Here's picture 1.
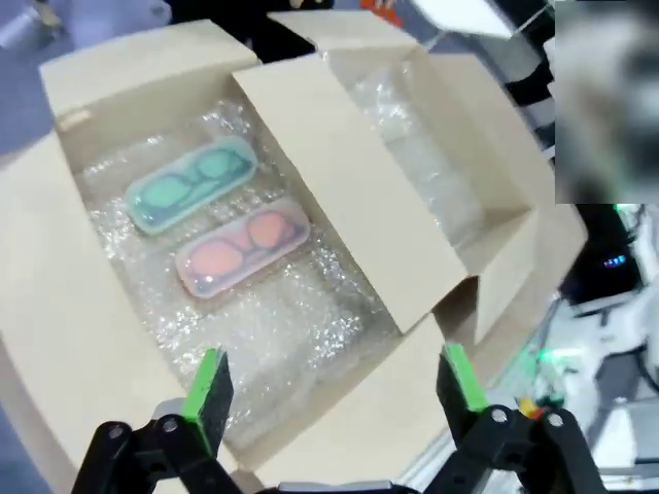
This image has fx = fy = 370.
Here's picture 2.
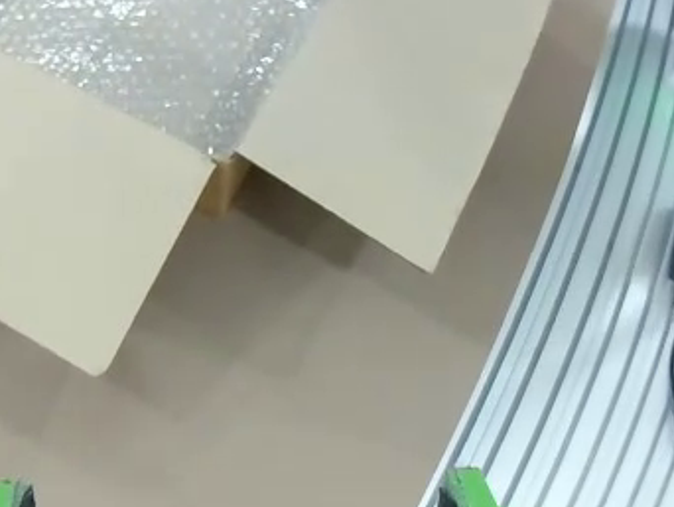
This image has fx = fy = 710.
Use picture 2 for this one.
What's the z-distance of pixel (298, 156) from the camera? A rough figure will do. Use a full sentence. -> The estimated depth of pixel (298, 156) from the camera is 360 mm.
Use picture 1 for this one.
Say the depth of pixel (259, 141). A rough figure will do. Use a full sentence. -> The distance between the camera and pixel (259, 141) comes out to 456 mm.
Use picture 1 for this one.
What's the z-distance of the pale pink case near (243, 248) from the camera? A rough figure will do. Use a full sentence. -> The image puts the pale pink case near (243, 248) at a depth of 423 mm.
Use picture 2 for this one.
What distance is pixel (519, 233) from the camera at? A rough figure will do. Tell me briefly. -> Pixel (519, 233) appears at a camera distance of 493 mm.
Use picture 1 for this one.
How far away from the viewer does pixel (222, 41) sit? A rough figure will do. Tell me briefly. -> The range from the camera to pixel (222, 41) is 395 mm.
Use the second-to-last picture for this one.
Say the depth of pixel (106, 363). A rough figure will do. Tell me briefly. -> Pixel (106, 363) has a depth from the camera of 241 mm.
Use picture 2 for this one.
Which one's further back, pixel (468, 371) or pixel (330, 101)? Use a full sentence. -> Of pixel (468, 371) and pixel (330, 101), the more remote from the camera is pixel (468, 371).
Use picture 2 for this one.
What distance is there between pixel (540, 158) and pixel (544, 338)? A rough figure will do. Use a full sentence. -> In the real scene, pixel (540, 158) and pixel (544, 338) are separated by 194 mm, point to point.
